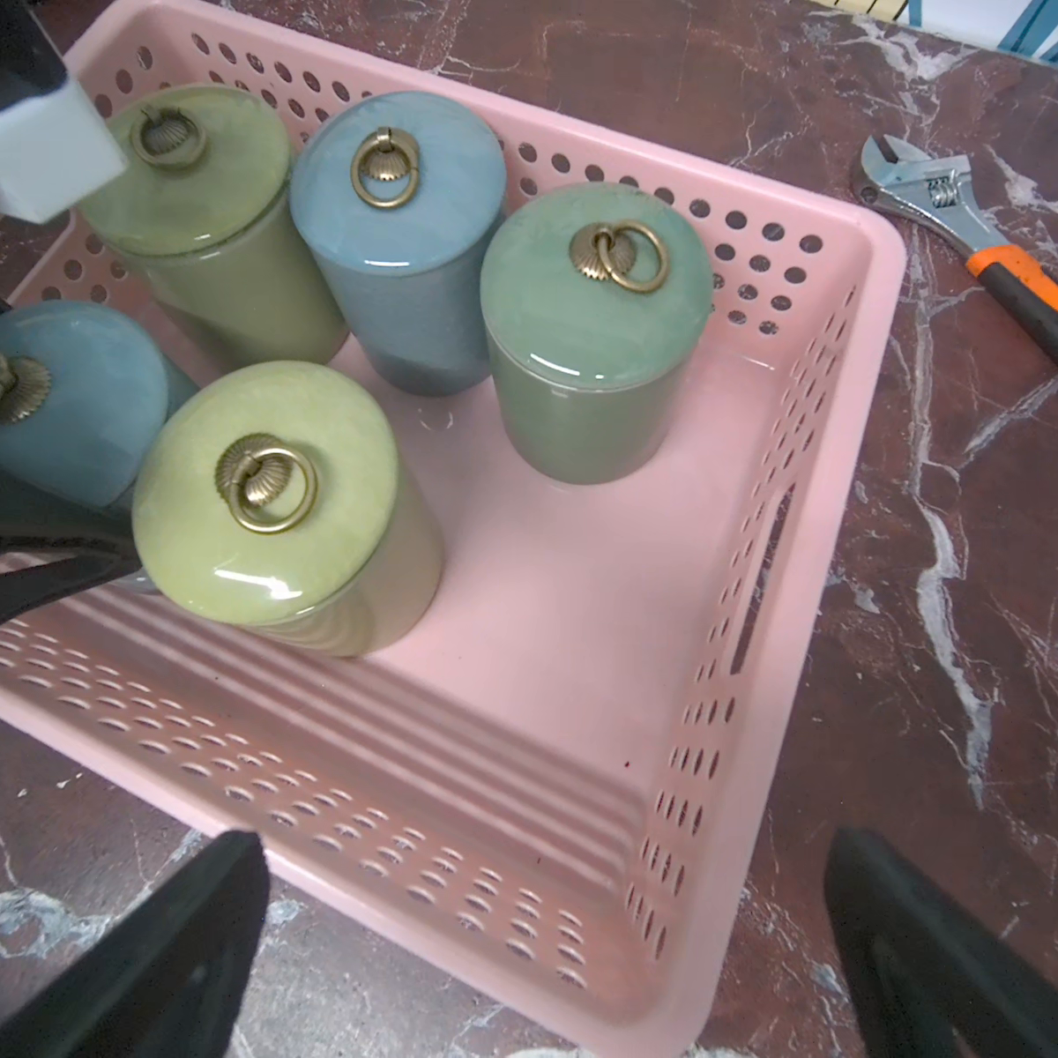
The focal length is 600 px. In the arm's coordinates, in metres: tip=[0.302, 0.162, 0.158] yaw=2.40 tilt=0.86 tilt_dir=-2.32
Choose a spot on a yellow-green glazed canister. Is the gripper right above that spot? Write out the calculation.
Yellow-green glazed canister: at (280, 511)
Where the gripper would land: (542, 816)
Offset right in the picture ≈ -0.074 m
Offset up in the picture ≈ 0.075 m
Picture right, in the arm's axes = (cos(yaw), sin(yaw)) = (cos(2.40), sin(2.40)) = (-0.737, 0.675)
Picture up, in the arm's axes = (-sin(yaw), cos(yaw)) = (-0.675, -0.737)
Move = offset right * picture right + offset up * picture up = -0.074 * (-0.737, 0.675) + 0.075 * (-0.675, -0.737) = (0.004, -0.105) m
New position = tip + move = (0.302, 0.162) + (0.004, -0.105) = (0.306, 0.057) m
Distance to move = sqrt(0.004^2 + (-0.105)^2) = 0.105 m
Lined up (within 0.02 m)? 0.105 >= 0.02, so no
